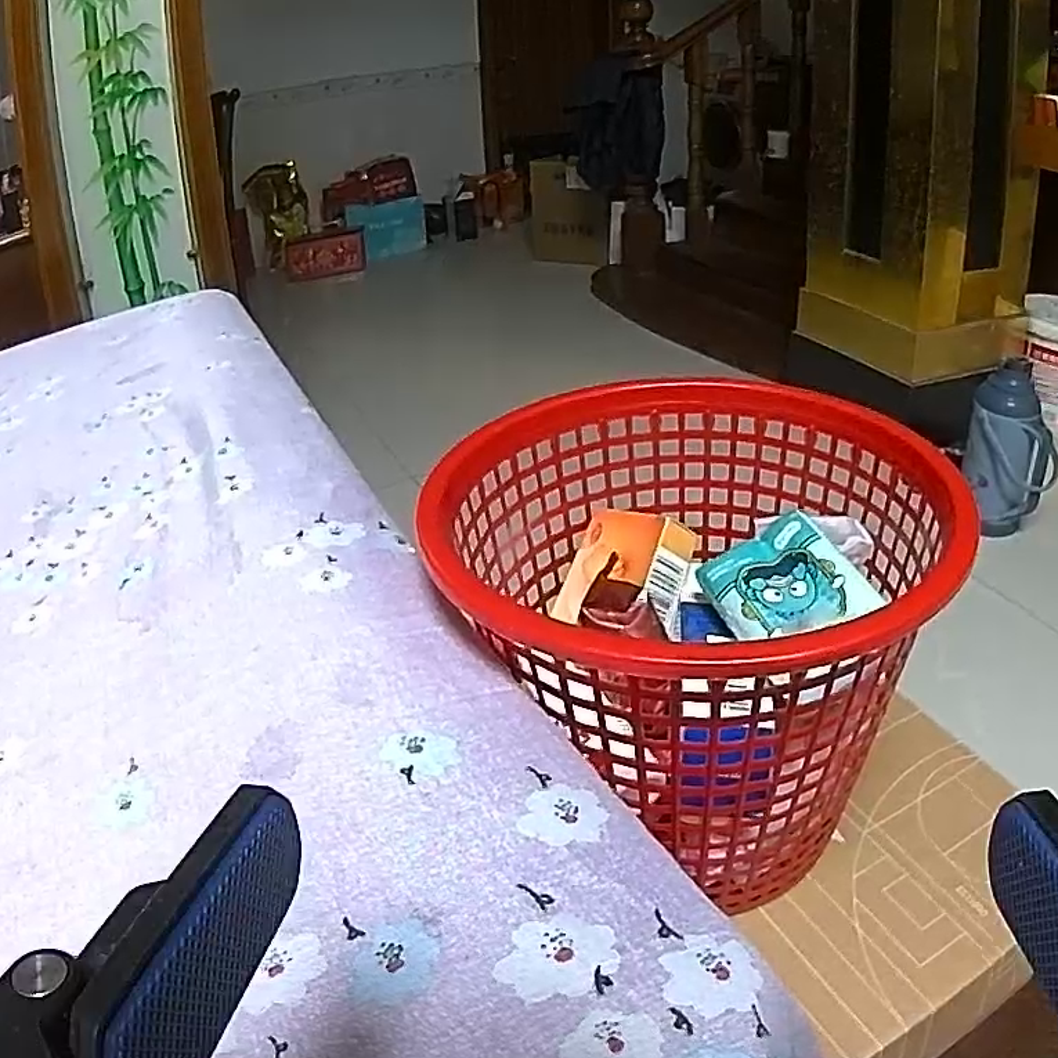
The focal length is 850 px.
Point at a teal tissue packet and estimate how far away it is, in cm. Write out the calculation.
Pixel: (780, 585)
Opposite edges: (725, 624), (841, 555)
Size in pixels = √((841 - 725)² + (624 - 555)²) = 135 px
True size ≈ 5.4 cm
Depth = focal length · true size / size in pixels = 850 · 5.4 / 135 = 34.0 cm
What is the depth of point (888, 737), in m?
0.443
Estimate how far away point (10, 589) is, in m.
0.320
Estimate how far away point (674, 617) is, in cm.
35.5
